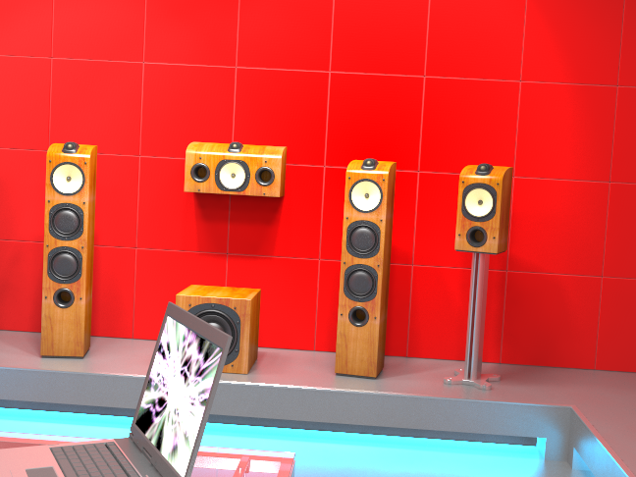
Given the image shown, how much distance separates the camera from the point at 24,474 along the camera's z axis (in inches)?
58.2

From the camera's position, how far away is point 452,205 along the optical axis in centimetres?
461

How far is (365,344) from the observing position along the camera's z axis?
416cm

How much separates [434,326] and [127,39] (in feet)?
7.37

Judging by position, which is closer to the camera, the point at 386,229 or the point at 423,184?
the point at 386,229

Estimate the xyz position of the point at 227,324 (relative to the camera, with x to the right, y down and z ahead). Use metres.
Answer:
(-0.43, 0.40, 4.11)

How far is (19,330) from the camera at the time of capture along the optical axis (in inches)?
190

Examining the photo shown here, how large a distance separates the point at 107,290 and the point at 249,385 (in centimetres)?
123

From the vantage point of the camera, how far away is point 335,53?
4584 millimetres

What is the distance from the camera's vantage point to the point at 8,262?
15.7 feet

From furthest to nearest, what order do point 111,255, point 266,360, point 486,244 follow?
point 111,255 > point 266,360 > point 486,244

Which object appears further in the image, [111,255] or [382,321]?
[111,255]

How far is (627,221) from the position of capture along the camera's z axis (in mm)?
4554

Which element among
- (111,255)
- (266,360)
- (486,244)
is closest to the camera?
(486,244)

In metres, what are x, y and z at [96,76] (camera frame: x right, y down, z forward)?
(-1.19, -0.87, 4.68)

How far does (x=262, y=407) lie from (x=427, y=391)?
2.49 feet

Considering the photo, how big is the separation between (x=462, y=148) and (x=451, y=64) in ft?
1.46

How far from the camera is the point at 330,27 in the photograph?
180 inches

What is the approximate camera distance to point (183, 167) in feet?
15.4

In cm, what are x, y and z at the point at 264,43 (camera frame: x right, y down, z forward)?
(-28, -103, 460)

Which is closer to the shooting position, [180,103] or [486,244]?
[486,244]

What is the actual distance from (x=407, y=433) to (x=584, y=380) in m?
0.98

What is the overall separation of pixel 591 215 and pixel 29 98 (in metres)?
3.06
